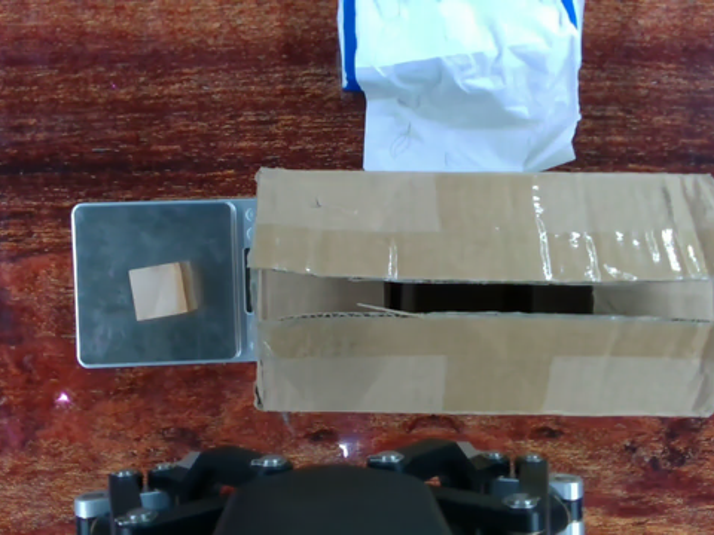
Depth estimate for the spot at (368, 198), please.
Answer: 11.9in
Could you work out the distance between the spot at (368, 198) and the spot at (438, 434)?
Answer: 8.5in
Straight-line distance, the spot at (356, 458) to the spot at (354, 28)?
Answer: 10.8in
Tell me the distance between the spot at (165, 48) and the spot at (72, 468).
Answer: 11.3in
What distance separates the spot at (438, 434) from the camera?
Answer: 17.9in
Let me know the depth of the spot at (165, 48).
Answer: 17.5in
quick q: the spot at (24, 474) under 12in from the cam? Reply YES or NO.
Answer: NO
